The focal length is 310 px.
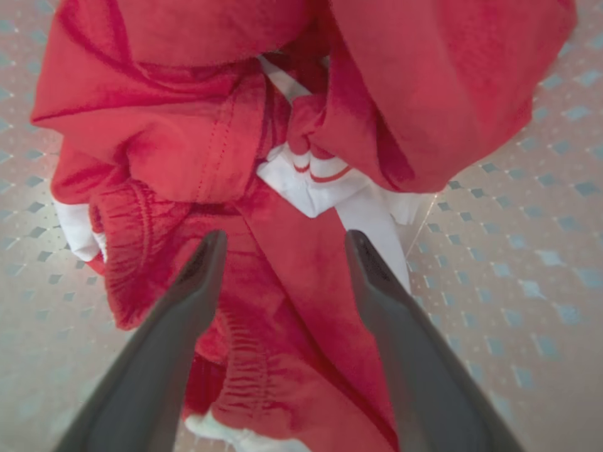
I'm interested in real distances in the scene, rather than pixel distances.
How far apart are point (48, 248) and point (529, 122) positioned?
218 millimetres

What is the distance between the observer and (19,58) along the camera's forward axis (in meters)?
0.119

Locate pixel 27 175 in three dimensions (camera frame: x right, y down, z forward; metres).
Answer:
(-0.129, -0.024, 0.138)

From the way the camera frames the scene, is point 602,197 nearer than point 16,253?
Yes

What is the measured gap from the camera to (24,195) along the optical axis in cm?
13.9

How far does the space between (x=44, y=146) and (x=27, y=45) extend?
0.045 metres

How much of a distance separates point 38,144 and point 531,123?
20.8 centimetres

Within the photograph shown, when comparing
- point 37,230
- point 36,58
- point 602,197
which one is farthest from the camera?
point 37,230

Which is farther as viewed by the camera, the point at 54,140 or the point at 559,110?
the point at 54,140

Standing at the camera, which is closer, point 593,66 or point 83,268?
point 593,66

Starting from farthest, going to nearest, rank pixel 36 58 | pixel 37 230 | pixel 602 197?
pixel 37 230 > pixel 36 58 > pixel 602 197

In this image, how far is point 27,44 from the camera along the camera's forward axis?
0.120 m

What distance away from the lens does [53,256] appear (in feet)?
0.495

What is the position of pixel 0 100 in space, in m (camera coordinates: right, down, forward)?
(-0.125, -0.052, 0.118)

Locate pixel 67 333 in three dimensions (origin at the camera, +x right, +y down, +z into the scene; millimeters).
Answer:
(-106, 49, 136)

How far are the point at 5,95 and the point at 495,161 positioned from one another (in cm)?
20.2

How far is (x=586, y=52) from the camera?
0.293 ft

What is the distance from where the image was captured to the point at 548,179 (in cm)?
9.6

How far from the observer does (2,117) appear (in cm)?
12.1

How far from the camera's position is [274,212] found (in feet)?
0.449

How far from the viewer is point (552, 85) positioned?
0.324 feet
